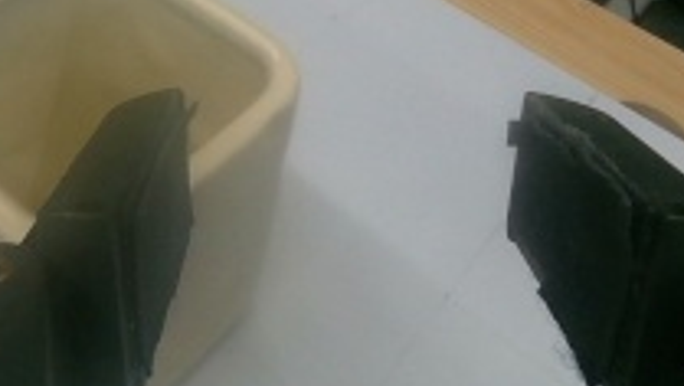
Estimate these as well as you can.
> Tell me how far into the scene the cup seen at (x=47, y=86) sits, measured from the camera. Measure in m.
0.203
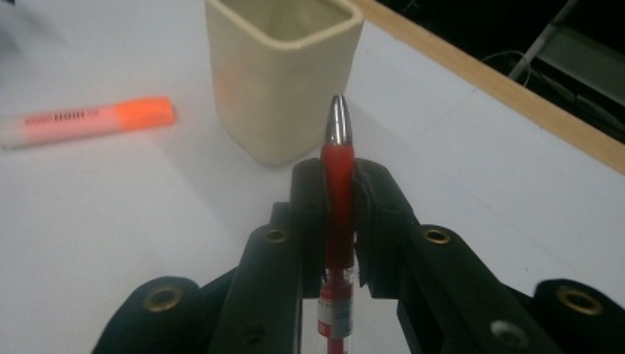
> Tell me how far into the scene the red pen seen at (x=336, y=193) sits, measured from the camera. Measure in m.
0.101
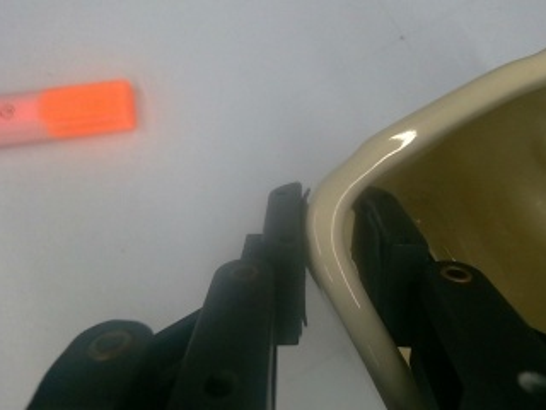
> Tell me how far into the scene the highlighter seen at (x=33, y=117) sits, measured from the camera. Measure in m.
0.185
